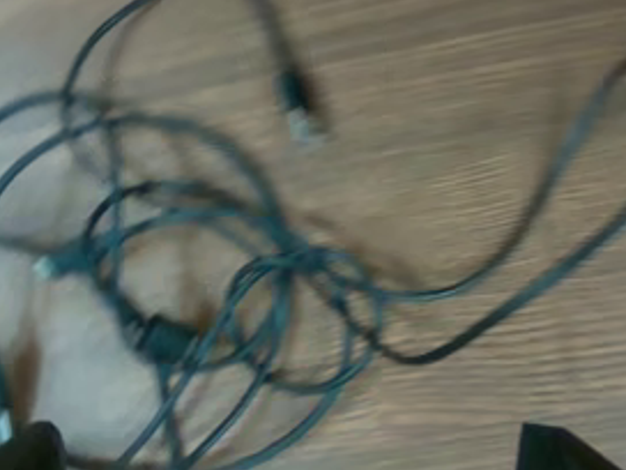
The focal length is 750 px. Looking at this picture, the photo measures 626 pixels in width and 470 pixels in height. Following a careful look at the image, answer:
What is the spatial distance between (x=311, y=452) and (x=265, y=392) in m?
0.028

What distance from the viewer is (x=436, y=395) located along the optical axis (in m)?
0.285

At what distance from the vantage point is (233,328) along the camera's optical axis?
0.980 ft

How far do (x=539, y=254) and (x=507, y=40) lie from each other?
0.278ft

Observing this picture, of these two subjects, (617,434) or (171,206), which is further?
(171,206)

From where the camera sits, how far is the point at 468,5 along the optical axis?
0.965ft

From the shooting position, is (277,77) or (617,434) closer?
(617,434)

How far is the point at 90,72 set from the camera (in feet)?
1.039

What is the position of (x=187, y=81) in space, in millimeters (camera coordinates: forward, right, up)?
(310, -53, 65)

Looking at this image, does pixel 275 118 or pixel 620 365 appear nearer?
pixel 620 365

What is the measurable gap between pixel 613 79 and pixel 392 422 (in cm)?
15.5

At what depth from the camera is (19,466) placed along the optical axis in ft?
0.264

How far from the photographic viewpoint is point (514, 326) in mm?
283

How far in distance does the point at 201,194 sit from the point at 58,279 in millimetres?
70

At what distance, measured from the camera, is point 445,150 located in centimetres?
29.1

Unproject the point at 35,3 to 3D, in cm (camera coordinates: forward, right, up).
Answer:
(32.3, -12.3, 10.3)

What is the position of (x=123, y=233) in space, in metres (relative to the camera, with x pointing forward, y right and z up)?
(0.309, -0.079, 0.001)

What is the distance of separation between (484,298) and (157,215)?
0.134 metres

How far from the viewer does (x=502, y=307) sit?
0.931 feet

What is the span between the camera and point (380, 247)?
29.2 cm

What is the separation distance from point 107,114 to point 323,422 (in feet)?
0.509
